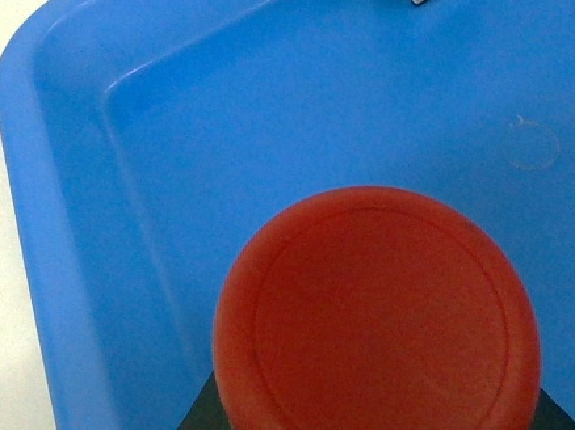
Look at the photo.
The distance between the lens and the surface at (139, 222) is 16.9 cm.
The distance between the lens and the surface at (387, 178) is 15.7 cm.
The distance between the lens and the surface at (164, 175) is 17.8 cm.
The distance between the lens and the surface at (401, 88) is 17.1 cm.
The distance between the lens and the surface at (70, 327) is 12.5 cm.
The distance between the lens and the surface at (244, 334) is 6.3 cm.
